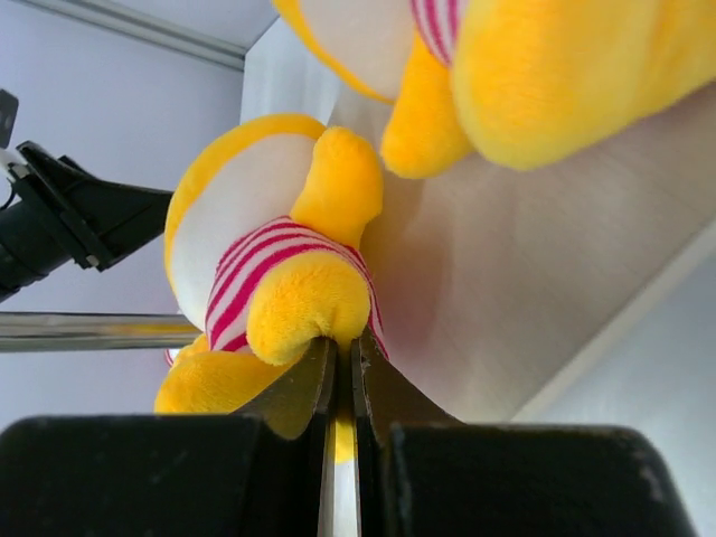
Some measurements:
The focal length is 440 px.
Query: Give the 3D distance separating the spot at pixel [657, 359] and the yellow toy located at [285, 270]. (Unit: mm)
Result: About 132 millimeters.
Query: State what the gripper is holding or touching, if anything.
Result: The gripper is pinching a yellow plush toy with a striped top.
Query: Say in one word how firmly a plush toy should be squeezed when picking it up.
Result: Gently
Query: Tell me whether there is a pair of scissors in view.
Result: No, there isn't.
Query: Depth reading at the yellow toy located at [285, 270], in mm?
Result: About 124 millimeters.
